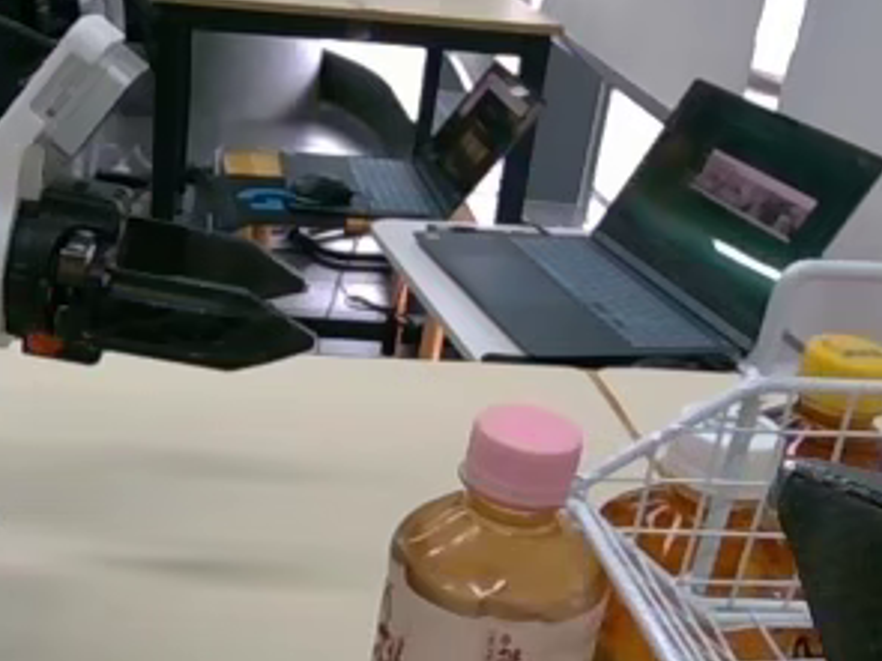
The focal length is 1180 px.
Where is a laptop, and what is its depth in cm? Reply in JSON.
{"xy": [745, 189], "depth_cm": 121.0}
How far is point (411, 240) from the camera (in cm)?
136.4
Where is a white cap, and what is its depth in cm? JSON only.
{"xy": [725, 459], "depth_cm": 25.0}
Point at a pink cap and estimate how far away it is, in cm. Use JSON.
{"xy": [524, 450], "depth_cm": 31.6}
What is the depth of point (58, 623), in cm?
45.5
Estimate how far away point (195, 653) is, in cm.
45.1
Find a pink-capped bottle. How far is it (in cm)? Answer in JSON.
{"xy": [497, 590], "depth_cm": 31.4}
